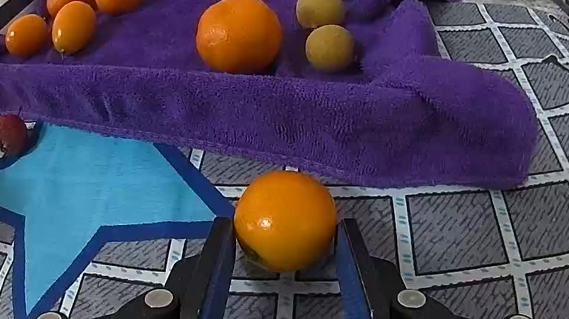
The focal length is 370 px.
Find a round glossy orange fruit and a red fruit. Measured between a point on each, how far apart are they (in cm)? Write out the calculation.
Round glossy orange fruit: at (239, 33), depth ≈ 16.5 cm
Red fruit: at (8, 131), depth ≈ 16.2 cm
Offset across the image ≈ 13.7 cm
Depth offset = 16.5 - 16.2 = 0.3 cm
Total distance = √(offset across the image² + depth offset²) = √(13.7² + 0.3²) = 13.7 cm
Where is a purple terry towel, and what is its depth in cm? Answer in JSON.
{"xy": [409, 117], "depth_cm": 12.7}
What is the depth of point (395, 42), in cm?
15.7
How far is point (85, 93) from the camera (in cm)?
15.7
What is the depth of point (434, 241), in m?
0.125
